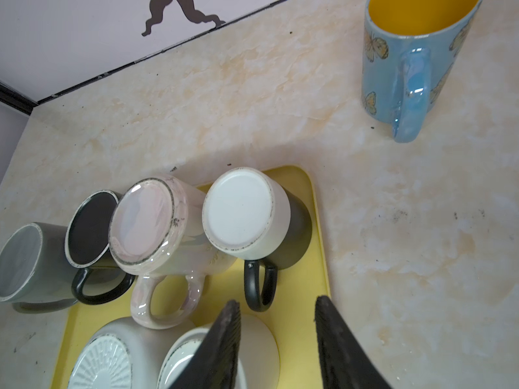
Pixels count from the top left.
- To look directly at the black mug seen at column 88, row 253, should a person facing the camera head-on turn left or right?
Options: right | left
- right
- Which side of the matte mug seen at column 399, row 75 is the midpoint between the matte mug seen at column 399, row 75 and the white mug seen at column 159, row 242, left or right?
Options: left | right
- left
- Would moving the matte mug seen at column 399, row 75 leftward in the camera view bring it horizontally closer to the black mug seen at column 88, row 253?
Options: yes | no
- yes
